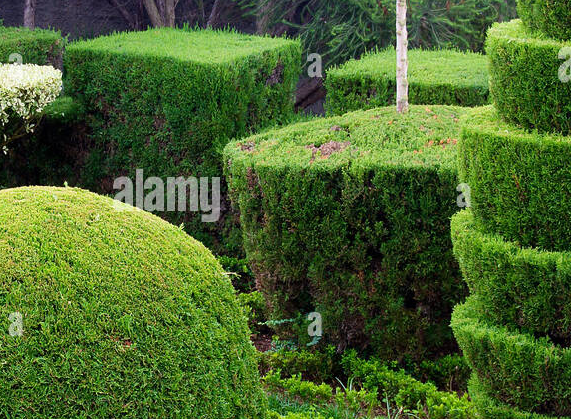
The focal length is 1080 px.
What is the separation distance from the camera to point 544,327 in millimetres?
5376

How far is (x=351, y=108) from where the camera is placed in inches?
477

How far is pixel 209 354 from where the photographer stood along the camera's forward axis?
220 inches

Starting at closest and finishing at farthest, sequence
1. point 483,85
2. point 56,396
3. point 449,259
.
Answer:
point 56,396 < point 449,259 < point 483,85

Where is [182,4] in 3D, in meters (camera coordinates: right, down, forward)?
(-1.94, -3.85, 20.41)

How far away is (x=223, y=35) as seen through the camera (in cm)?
1361

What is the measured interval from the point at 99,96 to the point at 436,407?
622 cm

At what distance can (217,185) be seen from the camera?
11926 millimetres

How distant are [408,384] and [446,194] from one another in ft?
4.80

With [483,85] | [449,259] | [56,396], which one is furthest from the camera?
[483,85]

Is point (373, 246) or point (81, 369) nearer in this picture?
point (81, 369)

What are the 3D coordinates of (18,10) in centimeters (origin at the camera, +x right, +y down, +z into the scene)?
(-489, -365, 1961)

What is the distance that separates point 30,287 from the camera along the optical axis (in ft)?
17.1

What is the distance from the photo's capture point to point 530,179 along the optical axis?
5.34 m

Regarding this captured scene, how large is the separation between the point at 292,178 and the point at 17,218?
136 inches

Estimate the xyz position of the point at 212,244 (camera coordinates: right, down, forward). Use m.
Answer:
(-0.81, 0.39, 11.99)

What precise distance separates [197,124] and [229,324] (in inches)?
240

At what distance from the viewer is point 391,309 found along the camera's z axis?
28.3 feet

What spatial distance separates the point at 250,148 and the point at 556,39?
173 inches

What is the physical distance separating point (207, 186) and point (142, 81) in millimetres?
1367

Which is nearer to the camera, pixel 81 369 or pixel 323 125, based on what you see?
pixel 81 369

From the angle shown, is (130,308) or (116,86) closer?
(130,308)

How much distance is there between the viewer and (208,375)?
5.52 meters
